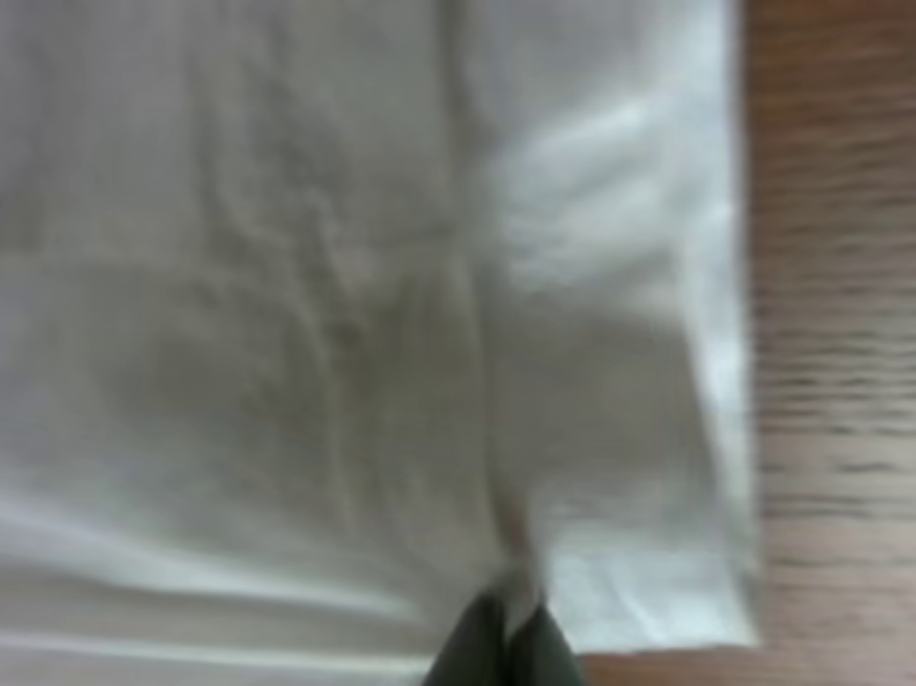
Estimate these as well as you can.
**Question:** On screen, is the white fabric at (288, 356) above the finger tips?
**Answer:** yes

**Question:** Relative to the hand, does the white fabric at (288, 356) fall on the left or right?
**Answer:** left

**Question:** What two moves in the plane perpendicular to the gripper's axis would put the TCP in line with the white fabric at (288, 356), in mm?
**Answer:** 33 mm left, then 31 mm up

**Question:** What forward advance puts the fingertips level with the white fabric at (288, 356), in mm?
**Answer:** about 26 mm

